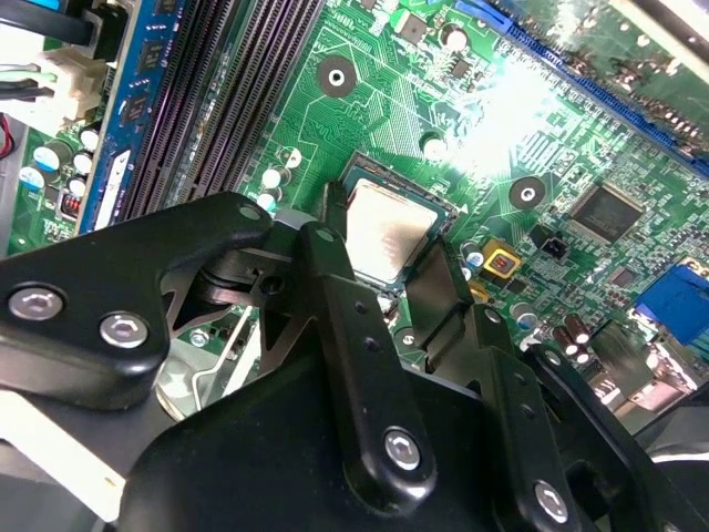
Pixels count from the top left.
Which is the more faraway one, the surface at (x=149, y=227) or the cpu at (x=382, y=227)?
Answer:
The cpu at (x=382, y=227), I'd say.
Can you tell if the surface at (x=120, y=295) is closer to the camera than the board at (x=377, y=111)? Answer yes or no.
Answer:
Yes
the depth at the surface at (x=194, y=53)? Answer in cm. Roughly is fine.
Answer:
13 centimeters or so.
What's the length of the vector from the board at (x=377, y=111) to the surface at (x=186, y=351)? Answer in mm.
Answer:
My estimate is 131 millimeters.
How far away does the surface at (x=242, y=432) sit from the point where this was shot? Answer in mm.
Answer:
62 millimeters.
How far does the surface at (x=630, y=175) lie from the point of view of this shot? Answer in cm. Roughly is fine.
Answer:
Somewhere near 15 centimeters.
